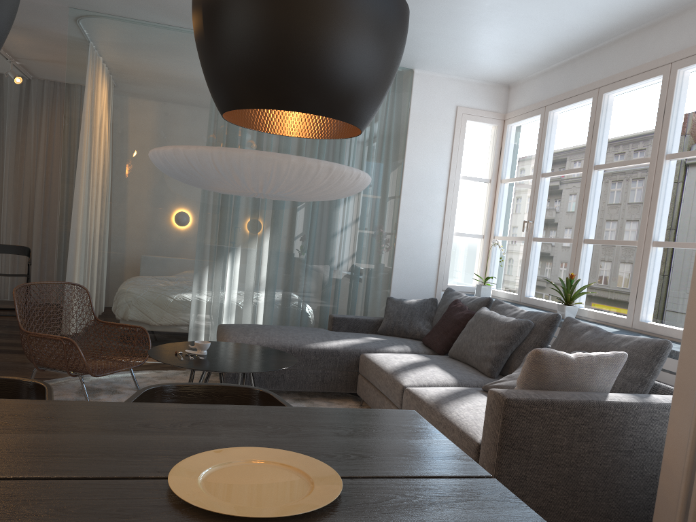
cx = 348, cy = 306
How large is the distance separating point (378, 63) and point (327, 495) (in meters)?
0.82

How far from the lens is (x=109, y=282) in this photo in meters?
5.00

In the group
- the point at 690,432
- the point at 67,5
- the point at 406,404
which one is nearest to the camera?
the point at 690,432

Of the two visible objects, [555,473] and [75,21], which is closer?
[555,473]

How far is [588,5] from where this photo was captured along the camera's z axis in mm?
3712

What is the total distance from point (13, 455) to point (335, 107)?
980 millimetres

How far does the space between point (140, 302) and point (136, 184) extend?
0.98 meters

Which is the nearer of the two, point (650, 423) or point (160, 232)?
point (650, 423)

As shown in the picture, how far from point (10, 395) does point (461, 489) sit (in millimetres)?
1420

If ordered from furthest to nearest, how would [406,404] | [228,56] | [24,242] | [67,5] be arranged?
[24,242]
[67,5]
[406,404]
[228,56]

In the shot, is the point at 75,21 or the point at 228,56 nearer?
the point at 228,56

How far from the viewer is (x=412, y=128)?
5.47 metres

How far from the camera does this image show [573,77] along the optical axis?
15.3 feet

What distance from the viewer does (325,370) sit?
4.37m

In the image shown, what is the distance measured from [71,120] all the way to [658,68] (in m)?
4.27

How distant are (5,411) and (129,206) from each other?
3.71m

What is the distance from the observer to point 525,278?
5116 mm

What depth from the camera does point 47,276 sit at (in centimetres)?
761

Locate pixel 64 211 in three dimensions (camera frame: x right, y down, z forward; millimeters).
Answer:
(-2290, -768, 4850)

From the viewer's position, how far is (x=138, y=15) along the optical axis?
15.5 ft

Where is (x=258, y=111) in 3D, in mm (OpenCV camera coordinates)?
(-194, -423, 1307)

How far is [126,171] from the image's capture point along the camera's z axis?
16.2 feet

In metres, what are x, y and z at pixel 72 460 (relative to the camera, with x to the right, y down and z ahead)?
(-0.59, 0.33, 1.28)
